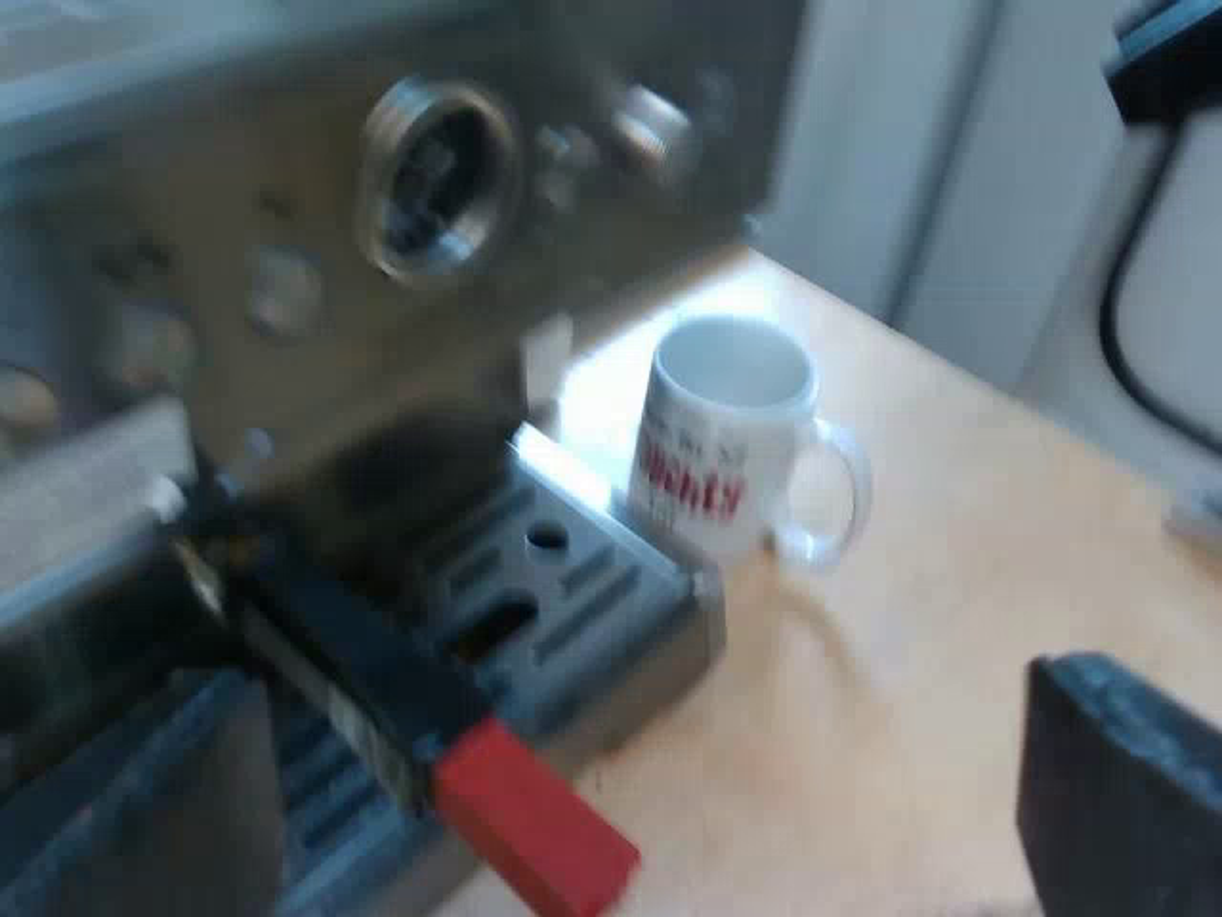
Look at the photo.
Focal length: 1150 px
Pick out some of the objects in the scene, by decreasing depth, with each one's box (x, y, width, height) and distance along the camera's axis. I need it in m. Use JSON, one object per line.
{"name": "white mug", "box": [630, 315, 243, 252], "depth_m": 0.599}
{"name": "black red handled tool", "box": [223, 539, 417, 378], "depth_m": 0.258}
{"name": "silver espresso machine", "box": [0, 0, 804, 915], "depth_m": 0.236}

